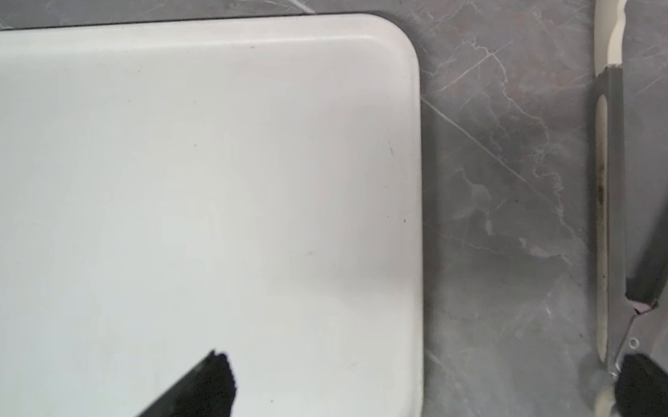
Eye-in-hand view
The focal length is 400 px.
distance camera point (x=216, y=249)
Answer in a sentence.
It's about 23.6 cm away.
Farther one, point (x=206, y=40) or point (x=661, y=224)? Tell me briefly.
Point (x=206, y=40), by depth.
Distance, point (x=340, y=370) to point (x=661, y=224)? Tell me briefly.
17.6 cm or so.
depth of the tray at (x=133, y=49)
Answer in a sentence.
Its depth is about 27.1 cm.
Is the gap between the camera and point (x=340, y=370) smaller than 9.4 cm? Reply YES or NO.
NO
